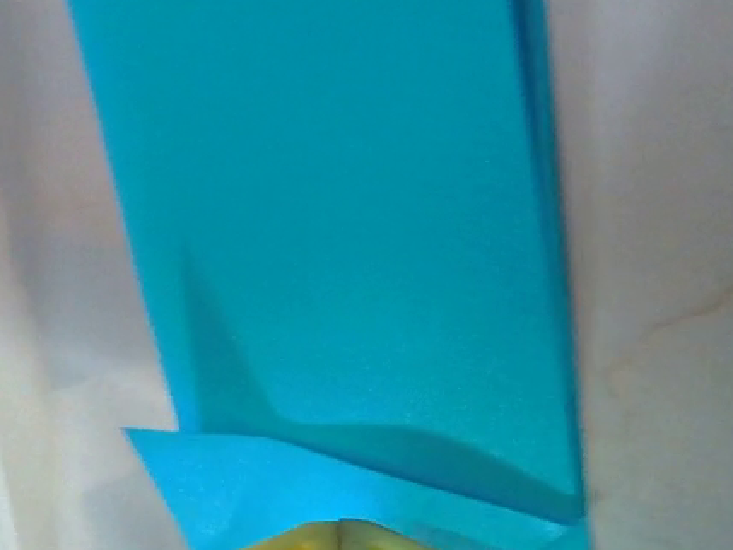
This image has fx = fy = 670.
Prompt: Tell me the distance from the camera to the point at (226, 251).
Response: 120 millimeters

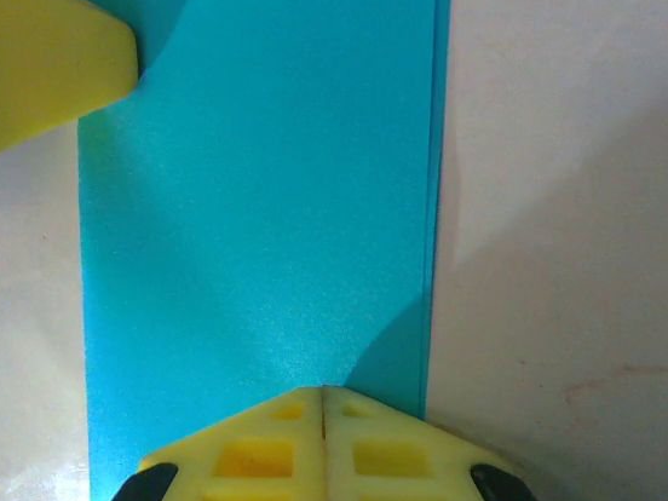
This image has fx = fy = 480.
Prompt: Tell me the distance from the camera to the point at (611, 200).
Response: 62 millimeters

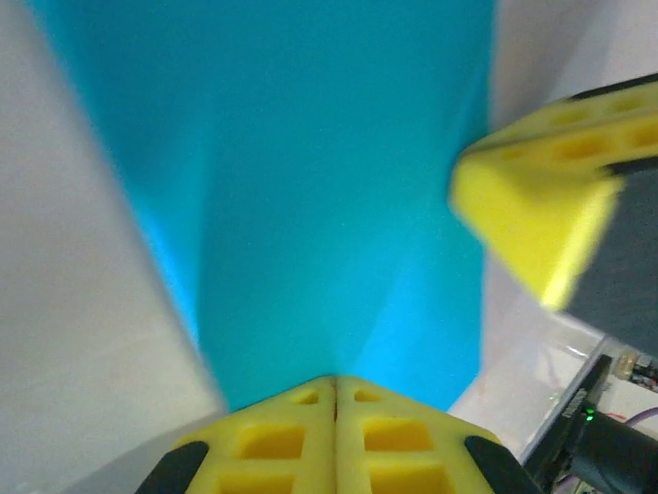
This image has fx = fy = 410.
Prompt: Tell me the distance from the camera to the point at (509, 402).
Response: 223 millimeters

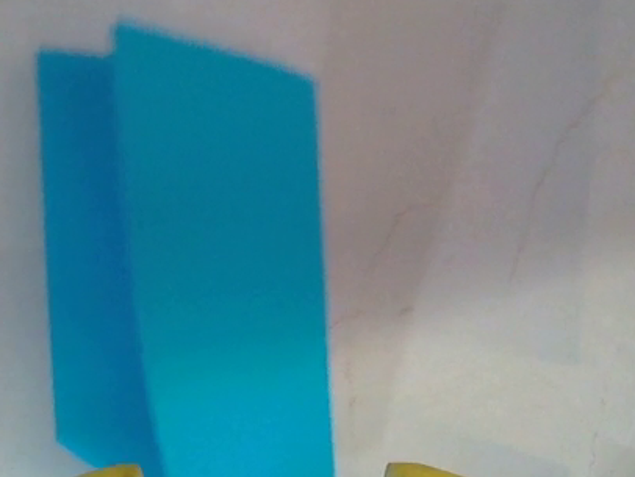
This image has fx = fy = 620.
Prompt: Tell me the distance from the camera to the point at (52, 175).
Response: 148 millimeters

